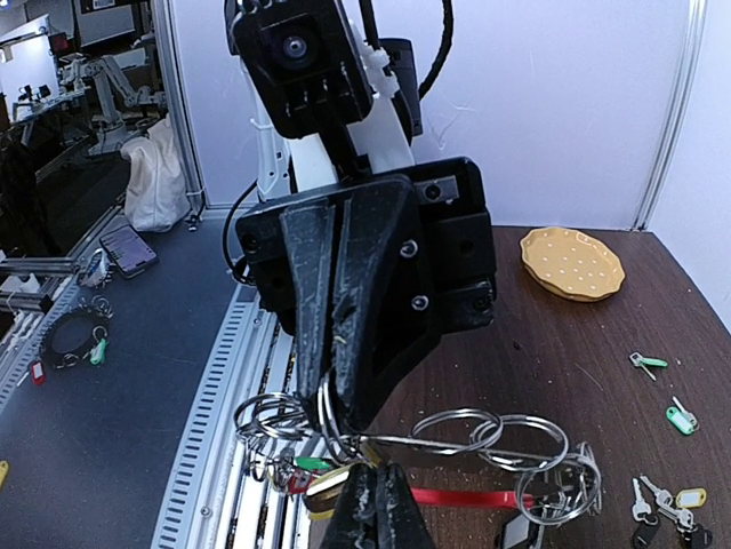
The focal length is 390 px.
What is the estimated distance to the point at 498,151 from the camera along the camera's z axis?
0.709 meters

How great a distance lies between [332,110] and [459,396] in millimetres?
396

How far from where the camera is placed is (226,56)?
1.967 ft

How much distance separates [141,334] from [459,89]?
0.672 meters

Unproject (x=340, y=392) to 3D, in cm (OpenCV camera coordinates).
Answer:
(-0.6, 2.7, 8.2)

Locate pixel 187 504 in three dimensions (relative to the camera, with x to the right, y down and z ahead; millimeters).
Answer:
(-191, 244, 324)

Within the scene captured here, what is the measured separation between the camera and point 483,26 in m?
0.561

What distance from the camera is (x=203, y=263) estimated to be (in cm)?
64.2

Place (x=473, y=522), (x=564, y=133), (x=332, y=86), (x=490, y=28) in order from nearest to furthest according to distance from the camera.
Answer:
(x=332, y=86) → (x=473, y=522) → (x=490, y=28) → (x=564, y=133)

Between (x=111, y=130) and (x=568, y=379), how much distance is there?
144.8 cm

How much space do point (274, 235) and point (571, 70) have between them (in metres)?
0.709

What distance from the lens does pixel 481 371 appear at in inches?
18.39

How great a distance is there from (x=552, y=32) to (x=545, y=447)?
665 mm

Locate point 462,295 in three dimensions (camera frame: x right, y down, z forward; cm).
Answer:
(3.6, 1.0, 15.1)

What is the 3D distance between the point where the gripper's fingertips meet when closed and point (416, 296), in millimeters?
65

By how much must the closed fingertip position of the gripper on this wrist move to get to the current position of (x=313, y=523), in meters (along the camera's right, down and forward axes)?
(-0.058, 0.192, 0.231)

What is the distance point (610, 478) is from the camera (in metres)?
0.335

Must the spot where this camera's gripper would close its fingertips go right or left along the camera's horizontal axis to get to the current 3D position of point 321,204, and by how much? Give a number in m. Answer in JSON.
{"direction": "left", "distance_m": 0.019}

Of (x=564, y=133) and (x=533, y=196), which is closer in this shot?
(x=564, y=133)

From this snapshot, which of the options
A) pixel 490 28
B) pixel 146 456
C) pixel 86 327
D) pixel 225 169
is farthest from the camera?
pixel 225 169

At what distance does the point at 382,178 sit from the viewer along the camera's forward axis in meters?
0.134

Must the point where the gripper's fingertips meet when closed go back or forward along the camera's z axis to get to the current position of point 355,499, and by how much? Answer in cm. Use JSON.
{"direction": "back", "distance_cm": 1.9}

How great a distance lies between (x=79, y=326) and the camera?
1.679ft

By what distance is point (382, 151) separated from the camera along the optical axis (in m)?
0.154

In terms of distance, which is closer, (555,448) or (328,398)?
(328,398)

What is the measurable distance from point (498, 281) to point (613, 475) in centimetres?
34.6
